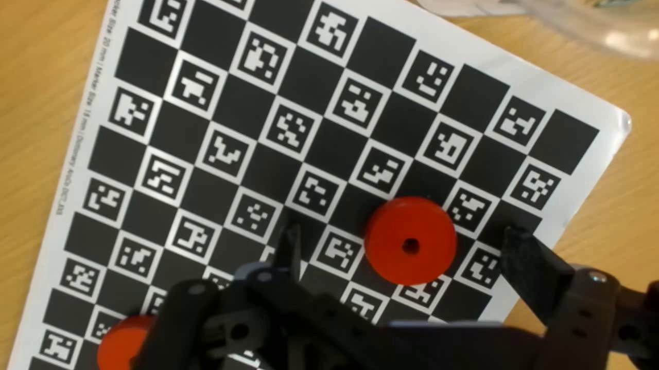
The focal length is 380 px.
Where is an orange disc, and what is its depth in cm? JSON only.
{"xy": [410, 264], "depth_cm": 15.2}
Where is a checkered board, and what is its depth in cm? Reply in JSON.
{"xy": [612, 121], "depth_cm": 14.6}
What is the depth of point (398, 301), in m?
0.168
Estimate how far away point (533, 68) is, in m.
0.142
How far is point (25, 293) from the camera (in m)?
0.178
